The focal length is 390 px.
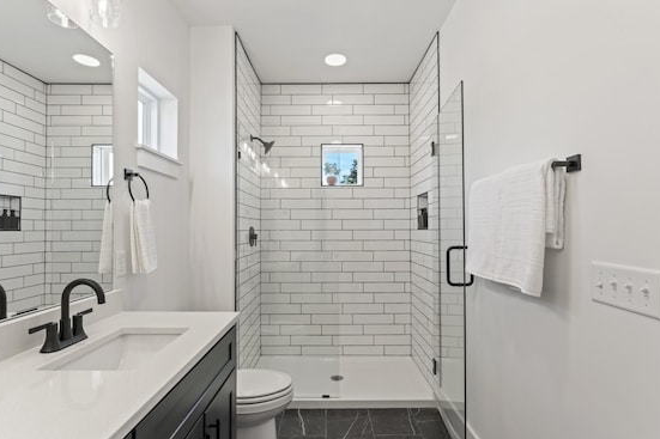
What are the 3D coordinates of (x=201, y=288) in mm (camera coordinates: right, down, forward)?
(-844, 458, 2533)

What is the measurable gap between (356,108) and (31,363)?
10.2ft

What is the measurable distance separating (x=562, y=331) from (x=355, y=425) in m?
1.62

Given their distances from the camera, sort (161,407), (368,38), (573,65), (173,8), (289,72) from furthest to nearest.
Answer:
(289,72)
(368,38)
(173,8)
(573,65)
(161,407)

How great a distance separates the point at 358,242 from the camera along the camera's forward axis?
3595 mm

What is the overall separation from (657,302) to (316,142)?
2.98 metres

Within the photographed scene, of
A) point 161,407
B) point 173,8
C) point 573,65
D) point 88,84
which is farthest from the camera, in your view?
point 173,8

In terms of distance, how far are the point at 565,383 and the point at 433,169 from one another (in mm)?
1734

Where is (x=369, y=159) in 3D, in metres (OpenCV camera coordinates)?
(0.37, -0.56, 3.61)

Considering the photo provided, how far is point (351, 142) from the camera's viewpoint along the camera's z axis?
11.9ft

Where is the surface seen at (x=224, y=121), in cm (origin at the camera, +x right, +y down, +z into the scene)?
(-70, -66, 259)

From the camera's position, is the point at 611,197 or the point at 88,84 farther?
the point at 88,84

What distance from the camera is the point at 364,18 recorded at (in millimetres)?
2539

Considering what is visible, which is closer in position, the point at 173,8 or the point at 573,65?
the point at 573,65

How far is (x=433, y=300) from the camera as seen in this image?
2.80m

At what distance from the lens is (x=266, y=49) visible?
2958mm

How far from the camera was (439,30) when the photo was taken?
2687 millimetres

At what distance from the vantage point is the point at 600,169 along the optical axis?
1.11 metres

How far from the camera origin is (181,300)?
2.42 meters

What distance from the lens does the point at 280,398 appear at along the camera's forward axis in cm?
203

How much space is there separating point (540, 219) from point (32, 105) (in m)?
1.68

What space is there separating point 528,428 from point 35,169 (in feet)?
6.61

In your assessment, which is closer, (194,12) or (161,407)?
(161,407)
